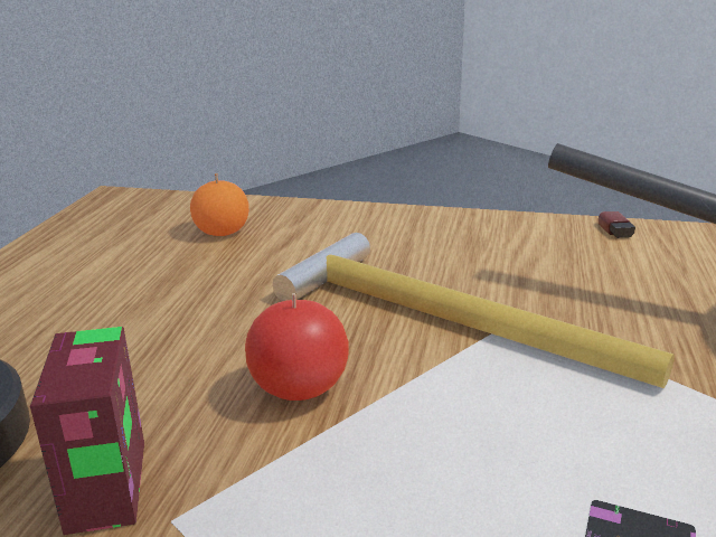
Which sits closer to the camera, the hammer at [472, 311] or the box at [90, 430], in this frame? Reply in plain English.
The box, it seems.
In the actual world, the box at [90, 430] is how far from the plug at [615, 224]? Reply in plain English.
That's roughly 55.8 centimetres.
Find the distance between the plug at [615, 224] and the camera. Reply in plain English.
Its depth is about 73.8 centimetres.
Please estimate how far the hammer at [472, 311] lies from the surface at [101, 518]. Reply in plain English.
Just about 30.4 centimetres.
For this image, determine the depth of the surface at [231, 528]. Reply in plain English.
The camera is 39.5 centimetres from the surface at [231, 528].
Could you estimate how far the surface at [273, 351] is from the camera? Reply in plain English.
Estimated at 46.6 centimetres.
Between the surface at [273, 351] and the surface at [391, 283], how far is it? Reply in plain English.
Straight line: 16.9 centimetres.
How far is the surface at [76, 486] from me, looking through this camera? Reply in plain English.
Approximately 38.1 centimetres.
